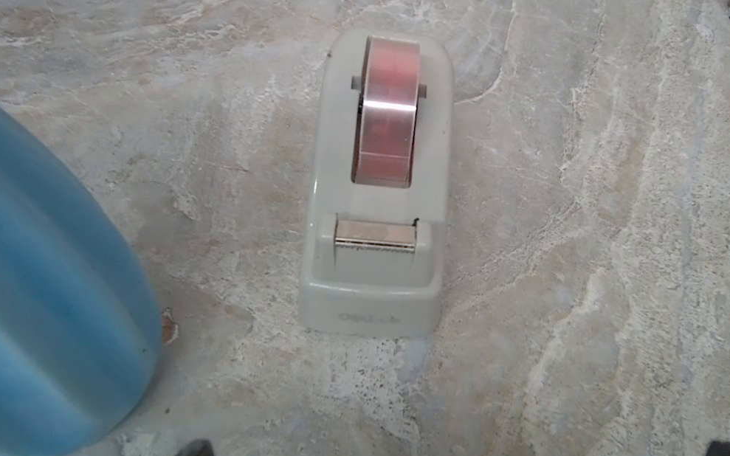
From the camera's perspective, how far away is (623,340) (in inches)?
7.52

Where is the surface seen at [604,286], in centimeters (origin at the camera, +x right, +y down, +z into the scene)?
(10.6, 2.4, 20.5)

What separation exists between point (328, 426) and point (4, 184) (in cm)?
10.8

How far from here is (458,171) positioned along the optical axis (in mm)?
240

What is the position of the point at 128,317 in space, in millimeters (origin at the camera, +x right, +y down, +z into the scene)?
(-65, 23, 161)

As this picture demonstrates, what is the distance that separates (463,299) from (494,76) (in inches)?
5.78

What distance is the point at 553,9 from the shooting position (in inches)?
13.24

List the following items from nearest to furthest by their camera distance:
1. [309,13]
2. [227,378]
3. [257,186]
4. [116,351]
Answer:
1. [116,351]
2. [227,378]
3. [257,186]
4. [309,13]

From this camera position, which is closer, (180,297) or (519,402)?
(519,402)

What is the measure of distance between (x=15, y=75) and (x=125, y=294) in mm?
170

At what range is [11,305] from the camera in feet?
0.427

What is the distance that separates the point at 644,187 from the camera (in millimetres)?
238

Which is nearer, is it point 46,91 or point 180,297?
point 180,297

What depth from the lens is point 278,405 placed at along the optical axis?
0.178 m

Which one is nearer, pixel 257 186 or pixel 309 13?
pixel 257 186

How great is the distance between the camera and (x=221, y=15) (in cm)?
30.9

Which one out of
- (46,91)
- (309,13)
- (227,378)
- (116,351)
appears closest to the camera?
(116,351)

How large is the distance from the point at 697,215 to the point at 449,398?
16.0cm

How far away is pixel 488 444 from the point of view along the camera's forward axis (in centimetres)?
16.9

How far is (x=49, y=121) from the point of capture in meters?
0.252

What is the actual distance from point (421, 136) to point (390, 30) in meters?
0.147

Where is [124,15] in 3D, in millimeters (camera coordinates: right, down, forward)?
(-132, -115, 303)

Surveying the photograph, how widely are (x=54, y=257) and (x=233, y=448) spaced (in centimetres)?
7.5
